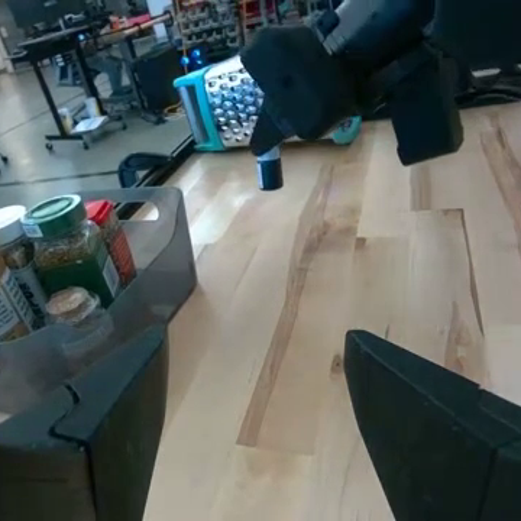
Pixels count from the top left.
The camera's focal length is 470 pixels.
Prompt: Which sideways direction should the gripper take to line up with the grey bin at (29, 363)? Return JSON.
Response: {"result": "left"}

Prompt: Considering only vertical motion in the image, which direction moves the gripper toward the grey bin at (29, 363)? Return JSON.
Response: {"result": "down"}

